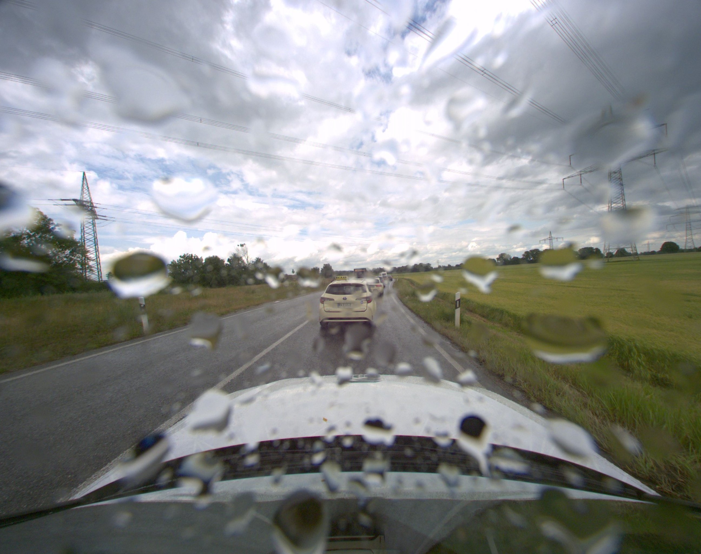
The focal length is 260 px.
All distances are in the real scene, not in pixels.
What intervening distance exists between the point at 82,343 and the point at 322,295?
6495 mm

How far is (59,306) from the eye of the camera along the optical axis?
71.8 feet

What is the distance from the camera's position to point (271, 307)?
14.0 metres

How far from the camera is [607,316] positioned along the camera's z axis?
10.2m

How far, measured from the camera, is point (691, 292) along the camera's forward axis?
1552cm

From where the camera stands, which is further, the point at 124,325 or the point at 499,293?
the point at 499,293

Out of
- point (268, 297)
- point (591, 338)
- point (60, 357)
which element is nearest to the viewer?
point (60, 357)

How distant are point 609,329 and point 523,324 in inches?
111

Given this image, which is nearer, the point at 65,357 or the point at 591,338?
the point at 65,357

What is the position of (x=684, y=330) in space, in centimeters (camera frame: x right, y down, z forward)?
(947, 155, 754)

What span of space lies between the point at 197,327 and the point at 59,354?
3.13m

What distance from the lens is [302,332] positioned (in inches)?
289

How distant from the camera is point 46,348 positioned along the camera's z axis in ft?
23.7

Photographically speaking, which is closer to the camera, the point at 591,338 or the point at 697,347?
the point at 697,347

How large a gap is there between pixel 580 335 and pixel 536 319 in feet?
6.30

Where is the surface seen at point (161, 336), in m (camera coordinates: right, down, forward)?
(-5.39, 1.66, 7.28)

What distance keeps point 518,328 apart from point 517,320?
46 cm

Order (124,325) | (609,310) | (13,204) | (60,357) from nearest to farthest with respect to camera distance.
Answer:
(60,357) < (124,325) < (609,310) < (13,204)

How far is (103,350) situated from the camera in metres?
5.82

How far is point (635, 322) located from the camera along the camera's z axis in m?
8.75

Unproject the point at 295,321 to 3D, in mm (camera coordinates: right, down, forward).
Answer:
(-2104, 1577, 9172)

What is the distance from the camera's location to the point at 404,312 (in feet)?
35.7

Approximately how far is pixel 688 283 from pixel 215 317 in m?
33.0
